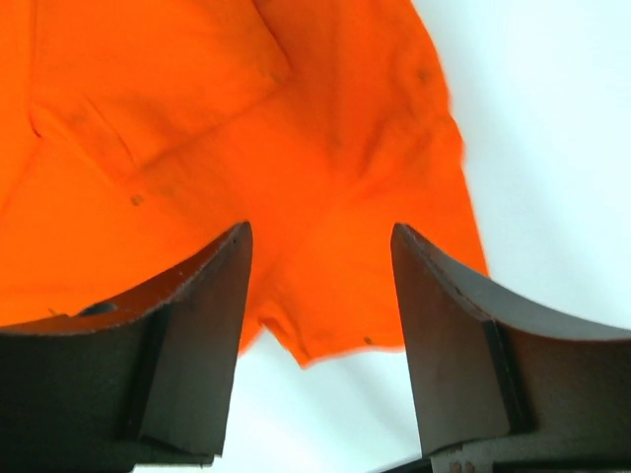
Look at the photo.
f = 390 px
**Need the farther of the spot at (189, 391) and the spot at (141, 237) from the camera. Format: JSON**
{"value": "spot at (141, 237)"}

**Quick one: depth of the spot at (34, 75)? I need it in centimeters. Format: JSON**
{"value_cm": 28.4}

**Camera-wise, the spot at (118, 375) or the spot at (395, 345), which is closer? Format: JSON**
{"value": "spot at (118, 375)"}

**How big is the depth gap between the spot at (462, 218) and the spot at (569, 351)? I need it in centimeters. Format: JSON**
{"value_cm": 22.1}

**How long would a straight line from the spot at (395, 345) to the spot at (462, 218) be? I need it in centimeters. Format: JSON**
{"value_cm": 11.6}

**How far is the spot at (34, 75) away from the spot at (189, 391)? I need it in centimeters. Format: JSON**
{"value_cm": 30.6}

